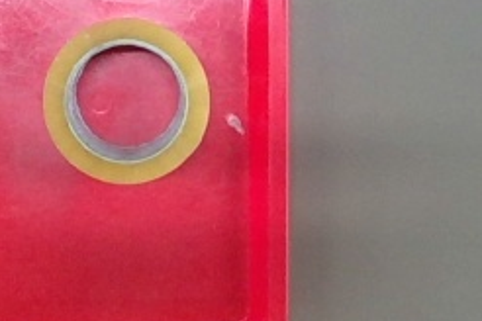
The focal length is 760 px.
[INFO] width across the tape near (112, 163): 11.0 cm
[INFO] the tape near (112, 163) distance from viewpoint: 51.1 cm
